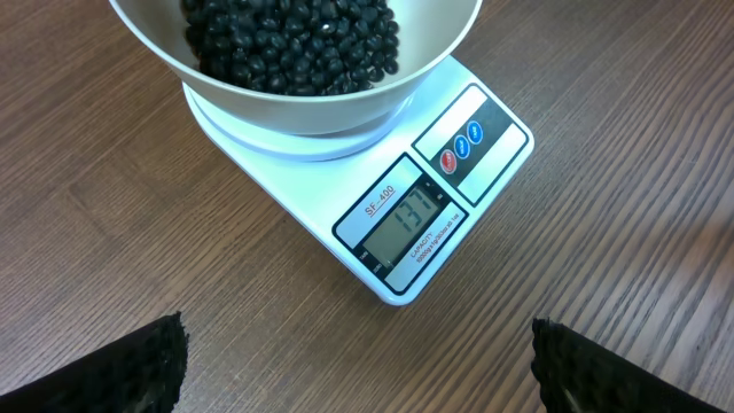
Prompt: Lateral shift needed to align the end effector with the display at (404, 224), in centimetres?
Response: 2.2 to the right

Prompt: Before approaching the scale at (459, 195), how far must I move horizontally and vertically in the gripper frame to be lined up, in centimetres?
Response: 5.7 to the right; 2.3 down

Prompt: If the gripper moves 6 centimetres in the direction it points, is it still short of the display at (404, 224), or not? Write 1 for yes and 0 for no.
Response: 1

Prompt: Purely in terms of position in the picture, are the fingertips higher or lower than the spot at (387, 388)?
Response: higher

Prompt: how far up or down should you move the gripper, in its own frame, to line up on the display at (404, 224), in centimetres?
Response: 3.4 down

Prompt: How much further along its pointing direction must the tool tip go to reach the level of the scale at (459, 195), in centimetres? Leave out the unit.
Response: 14.1

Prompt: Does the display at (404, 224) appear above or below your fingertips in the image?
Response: above

